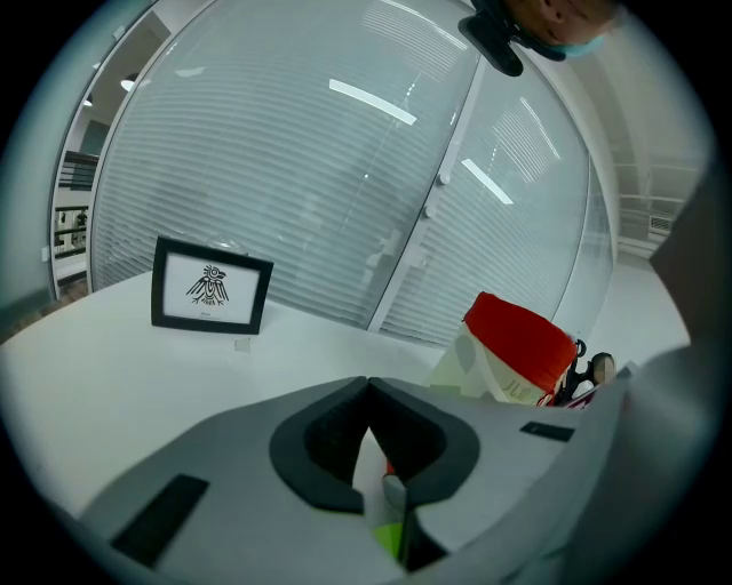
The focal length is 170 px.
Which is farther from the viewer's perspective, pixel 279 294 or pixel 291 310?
pixel 279 294

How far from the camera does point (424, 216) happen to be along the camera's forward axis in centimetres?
37.8

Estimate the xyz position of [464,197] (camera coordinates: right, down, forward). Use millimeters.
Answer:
(270, -257, 402)

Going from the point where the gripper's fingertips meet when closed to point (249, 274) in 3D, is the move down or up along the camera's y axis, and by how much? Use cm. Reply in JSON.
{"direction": "up", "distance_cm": 7.4}

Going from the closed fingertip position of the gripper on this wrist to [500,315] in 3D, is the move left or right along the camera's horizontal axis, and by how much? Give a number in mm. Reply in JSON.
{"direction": "right", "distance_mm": 159}

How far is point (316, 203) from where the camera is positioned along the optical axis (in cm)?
34.5

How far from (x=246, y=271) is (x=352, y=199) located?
10.69 inches

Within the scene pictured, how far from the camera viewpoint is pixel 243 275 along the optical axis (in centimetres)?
19.5

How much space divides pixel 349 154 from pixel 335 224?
163 millimetres

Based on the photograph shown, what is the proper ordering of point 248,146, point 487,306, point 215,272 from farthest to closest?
point 248,146, point 487,306, point 215,272

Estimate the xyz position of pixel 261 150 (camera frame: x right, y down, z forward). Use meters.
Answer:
(-0.229, -0.306, 0.278)

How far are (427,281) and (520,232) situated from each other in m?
0.43

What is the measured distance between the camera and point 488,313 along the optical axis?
0.20m

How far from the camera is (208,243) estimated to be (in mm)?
171

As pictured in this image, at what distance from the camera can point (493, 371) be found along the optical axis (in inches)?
6.65

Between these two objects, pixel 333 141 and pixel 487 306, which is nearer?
pixel 487 306

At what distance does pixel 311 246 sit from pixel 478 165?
517 millimetres

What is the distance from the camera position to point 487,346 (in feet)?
0.60

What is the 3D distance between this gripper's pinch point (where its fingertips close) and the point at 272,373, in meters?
0.15

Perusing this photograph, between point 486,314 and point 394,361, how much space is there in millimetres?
193

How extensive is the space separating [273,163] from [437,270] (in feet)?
1.56

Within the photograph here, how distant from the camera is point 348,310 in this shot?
436 millimetres

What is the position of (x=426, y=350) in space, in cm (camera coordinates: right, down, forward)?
(16.1, 16.2, 43.9)

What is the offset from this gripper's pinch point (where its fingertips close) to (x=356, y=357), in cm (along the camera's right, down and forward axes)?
(-2.6, 6.2, 17.8)

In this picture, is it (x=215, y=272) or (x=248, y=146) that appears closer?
(x=215, y=272)

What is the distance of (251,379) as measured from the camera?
15.6 centimetres

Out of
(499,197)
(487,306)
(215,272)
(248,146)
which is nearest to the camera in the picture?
(215,272)
